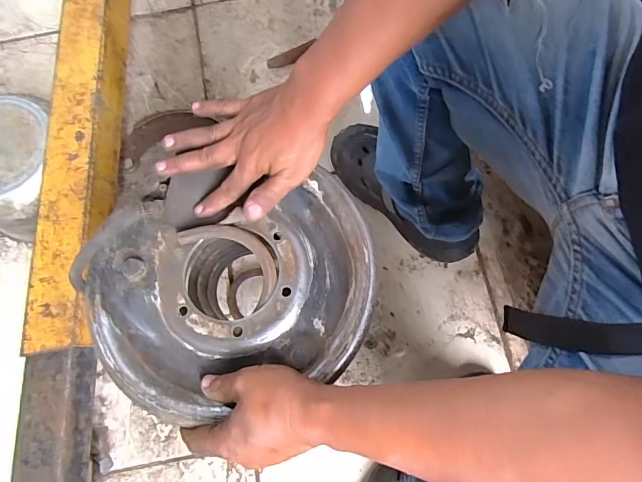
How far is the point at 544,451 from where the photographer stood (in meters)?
0.222

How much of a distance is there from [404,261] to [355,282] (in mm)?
329

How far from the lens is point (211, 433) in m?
0.348

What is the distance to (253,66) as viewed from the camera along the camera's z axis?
2.668 feet

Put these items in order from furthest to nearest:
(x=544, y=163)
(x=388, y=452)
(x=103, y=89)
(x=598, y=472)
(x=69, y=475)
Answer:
(x=103, y=89), (x=69, y=475), (x=544, y=163), (x=388, y=452), (x=598, y=472)

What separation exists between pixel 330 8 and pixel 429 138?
469 millimetres

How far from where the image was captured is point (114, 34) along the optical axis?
65.9cm

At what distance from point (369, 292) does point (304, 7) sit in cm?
67.3

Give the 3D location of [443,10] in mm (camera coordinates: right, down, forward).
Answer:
(91, -172, 327)

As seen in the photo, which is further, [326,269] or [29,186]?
[29,186]

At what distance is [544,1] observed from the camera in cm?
36.7

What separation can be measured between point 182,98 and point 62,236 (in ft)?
1.165

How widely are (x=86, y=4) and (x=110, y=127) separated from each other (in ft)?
0.619

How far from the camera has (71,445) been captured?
1.697 ft

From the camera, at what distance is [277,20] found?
835mm

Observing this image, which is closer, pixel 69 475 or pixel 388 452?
pixel 388 452

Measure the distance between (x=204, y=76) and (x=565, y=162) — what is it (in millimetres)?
648

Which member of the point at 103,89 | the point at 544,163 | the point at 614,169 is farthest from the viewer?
the point at 103,89

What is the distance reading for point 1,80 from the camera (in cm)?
80.7

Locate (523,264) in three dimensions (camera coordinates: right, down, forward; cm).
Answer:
(32.3, 3.7, 69.9)

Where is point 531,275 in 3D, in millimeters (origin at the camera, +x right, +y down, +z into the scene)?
(331, 54, 690)

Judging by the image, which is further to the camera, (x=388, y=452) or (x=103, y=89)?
(x=103, y=89)

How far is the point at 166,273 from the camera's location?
42.4cm
